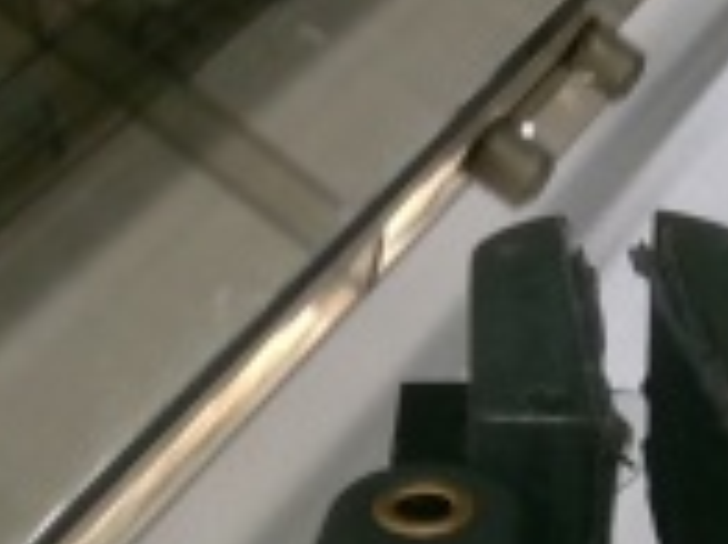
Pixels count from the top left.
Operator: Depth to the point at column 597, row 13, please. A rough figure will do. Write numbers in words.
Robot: Eighteen centimetres
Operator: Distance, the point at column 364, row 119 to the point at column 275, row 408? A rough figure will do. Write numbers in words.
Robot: Six centimetres
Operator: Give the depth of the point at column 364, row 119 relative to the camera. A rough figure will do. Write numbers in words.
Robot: Twenty-three centimetres
